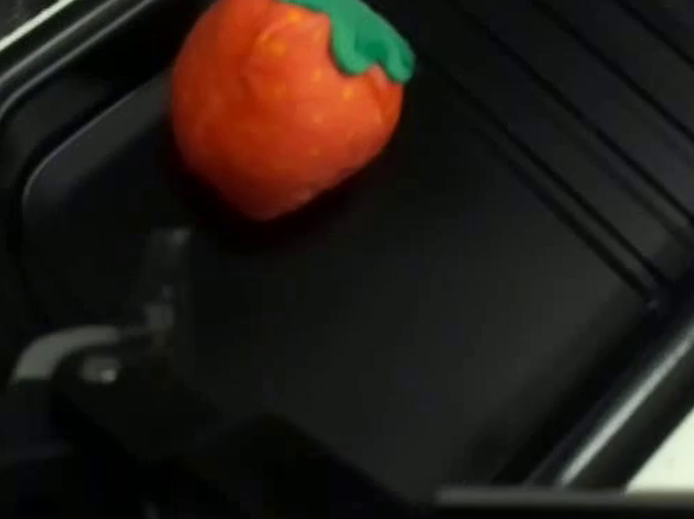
- Printing this photo line by line beginning at the top, would the green leaf cap at (351, 21) start printing earlier than the plush strawberry at (284, 99)?
- Yes.
- In a Cartesian frame with y pointing up over the image, would subtracting the y of the plush strawberry at (284, 99) from the y of the green leaf cap at (351, 21) give a negative or positive number?
- Positive.
